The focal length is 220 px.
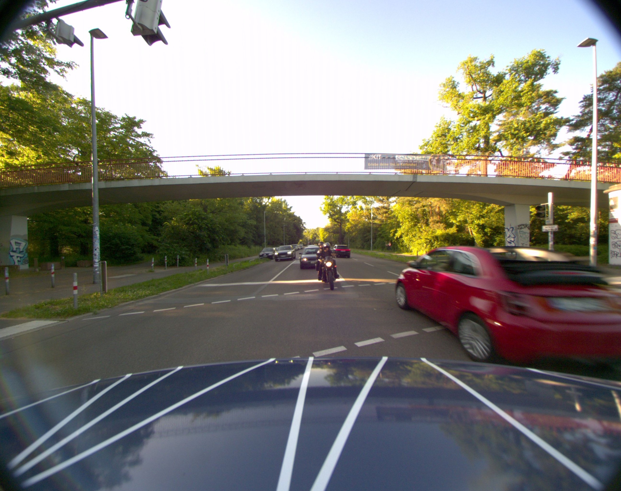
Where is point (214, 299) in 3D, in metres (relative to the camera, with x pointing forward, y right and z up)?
(7.27, -3.26, -1.71)

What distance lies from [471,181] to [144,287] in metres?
17.9

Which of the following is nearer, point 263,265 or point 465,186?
point 465,186

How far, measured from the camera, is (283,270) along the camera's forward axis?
14753 millimetres

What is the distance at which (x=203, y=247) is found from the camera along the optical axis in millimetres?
19450

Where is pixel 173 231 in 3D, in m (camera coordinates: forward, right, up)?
(19.38, -12.33, 1.46)

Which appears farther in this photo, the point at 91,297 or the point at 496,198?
the point at 496,198

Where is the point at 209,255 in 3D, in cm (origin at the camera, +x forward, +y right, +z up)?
(2061, -962, -75)

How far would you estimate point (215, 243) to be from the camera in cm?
2036

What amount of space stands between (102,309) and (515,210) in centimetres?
2174

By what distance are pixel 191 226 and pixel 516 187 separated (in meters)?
24.5

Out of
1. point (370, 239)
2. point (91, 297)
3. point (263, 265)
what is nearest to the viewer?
point (91, 297)

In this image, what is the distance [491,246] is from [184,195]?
97.1 ft

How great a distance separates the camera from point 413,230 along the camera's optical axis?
28442 millimetres

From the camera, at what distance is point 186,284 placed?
9.79 meters

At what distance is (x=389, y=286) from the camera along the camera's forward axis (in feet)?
27.8

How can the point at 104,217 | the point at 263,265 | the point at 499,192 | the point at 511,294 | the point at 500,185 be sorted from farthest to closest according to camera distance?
1. the point at 104,217
2. the point at 263,265
3. the point at 499,192
4. the point at 500,185
5. the point at 511,294

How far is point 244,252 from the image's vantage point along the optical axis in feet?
101

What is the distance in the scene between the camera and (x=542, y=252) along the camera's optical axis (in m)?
17.2

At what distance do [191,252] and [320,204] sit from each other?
6299cm

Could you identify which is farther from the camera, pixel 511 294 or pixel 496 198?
pixel 496 198

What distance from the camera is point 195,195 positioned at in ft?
47.9

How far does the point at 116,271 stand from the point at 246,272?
29.2 feet
